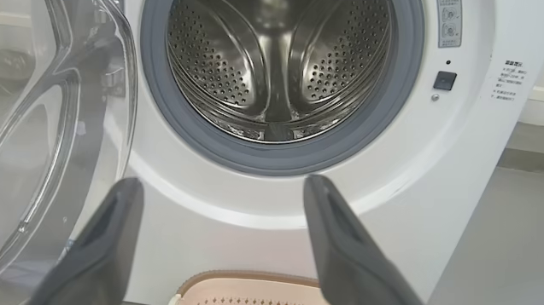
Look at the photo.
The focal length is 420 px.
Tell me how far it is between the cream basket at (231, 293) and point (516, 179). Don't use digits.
One hundred eight centimetres.
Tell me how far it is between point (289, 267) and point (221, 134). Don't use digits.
Twenty-two centimetres.
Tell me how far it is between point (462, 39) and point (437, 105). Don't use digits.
Eight centimetres.
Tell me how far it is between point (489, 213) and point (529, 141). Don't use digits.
Forty-eight centimetres.
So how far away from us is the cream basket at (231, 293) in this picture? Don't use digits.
Sixty-one centimetres.
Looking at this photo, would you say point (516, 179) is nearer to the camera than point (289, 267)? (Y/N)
N.
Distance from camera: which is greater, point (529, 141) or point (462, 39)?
Point (529, 141).
